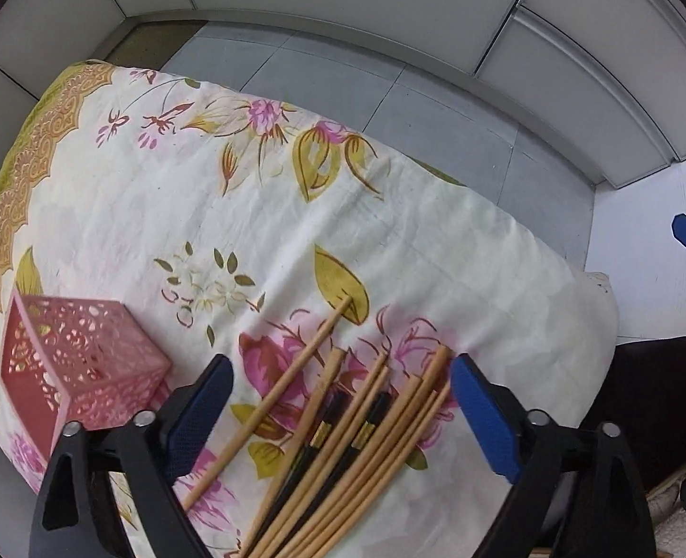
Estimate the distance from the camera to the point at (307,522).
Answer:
6.2 in
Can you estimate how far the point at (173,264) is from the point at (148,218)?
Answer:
1.7 in
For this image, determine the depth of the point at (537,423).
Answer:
2.4 in
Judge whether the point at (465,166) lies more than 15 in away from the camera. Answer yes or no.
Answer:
Yes
